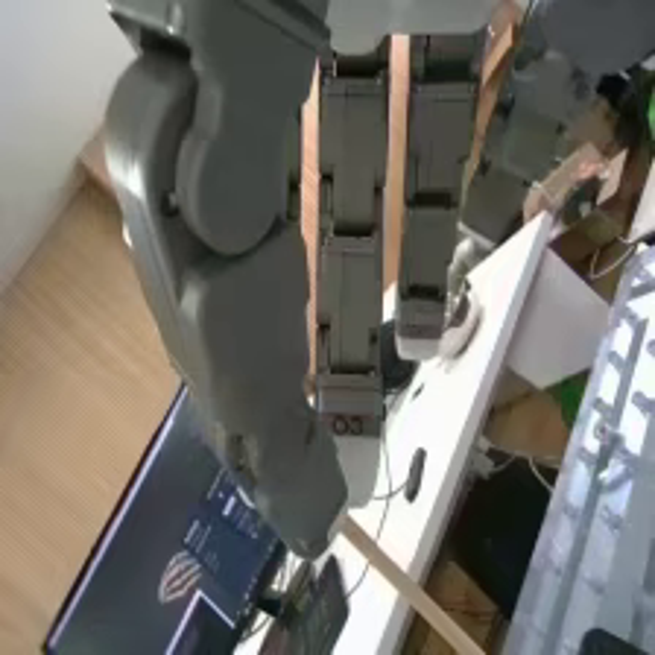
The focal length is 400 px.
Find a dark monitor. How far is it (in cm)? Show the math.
Pixel: (168, 542)
Opposite edges: (108, 518), (257, 600)
Size in pixels = sqrt((257 - 108)^2 + (600 - 518)^2) = 170 px
Physical size: about 33.3 cm
Distance = focal length * physical size / size in pixels = 400 * 33.3 / 170 = 78.4 cm
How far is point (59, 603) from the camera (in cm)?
222.1
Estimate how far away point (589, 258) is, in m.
1.965
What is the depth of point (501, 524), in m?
0.803
